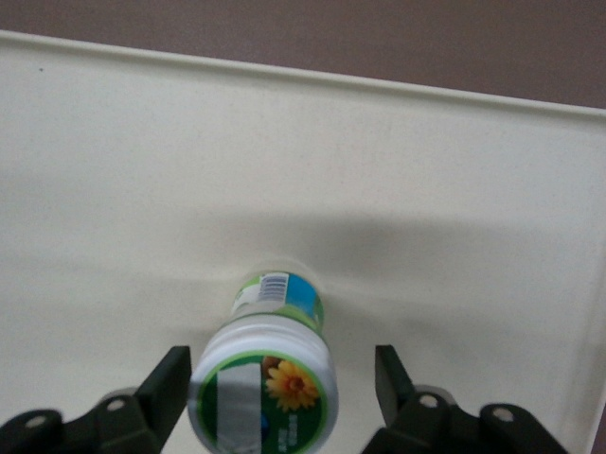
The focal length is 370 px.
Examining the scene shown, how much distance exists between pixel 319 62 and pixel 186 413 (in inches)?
8.49

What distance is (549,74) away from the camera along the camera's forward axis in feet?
0.625

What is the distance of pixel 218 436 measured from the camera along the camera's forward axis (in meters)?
0.123

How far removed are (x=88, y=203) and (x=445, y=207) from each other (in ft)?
0.636

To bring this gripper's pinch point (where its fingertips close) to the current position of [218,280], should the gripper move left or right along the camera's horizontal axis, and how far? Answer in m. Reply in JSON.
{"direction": "left", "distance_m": 0.040}

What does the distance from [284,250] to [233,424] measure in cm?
9.7

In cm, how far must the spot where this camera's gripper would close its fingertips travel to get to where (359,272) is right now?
7.0

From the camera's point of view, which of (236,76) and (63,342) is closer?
(236,76)

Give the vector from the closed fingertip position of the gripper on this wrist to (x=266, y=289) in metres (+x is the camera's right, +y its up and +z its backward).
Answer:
(-0.010, 0.023, -0.023)

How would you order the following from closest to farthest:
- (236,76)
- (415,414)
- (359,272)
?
(415,414), (236,76), (359,272)

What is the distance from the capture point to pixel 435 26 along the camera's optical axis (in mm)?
185

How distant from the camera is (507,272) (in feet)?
0.682

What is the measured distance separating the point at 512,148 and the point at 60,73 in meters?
0.239

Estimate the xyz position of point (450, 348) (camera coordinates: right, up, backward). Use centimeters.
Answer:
(8.5, -7.2, -21.5)

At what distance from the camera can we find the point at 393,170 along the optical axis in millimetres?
196

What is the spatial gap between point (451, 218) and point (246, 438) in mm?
149

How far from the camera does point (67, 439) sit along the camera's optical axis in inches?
3.70

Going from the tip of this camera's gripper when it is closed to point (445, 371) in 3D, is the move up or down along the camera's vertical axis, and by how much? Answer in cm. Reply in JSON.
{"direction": "down", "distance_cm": 3.3}

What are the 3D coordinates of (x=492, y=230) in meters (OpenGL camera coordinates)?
(0.104, -0.002, -0.203)

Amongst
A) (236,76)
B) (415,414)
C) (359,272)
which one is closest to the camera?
(415,414)

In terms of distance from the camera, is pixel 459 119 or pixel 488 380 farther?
pixel 488 380

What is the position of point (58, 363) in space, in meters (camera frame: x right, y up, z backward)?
(-0.145, -0.080, -0.211)

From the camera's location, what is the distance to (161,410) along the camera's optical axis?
112 mm

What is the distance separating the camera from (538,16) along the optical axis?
0.608 feet

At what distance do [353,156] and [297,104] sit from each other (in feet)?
0.131

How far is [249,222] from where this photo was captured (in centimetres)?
19.9
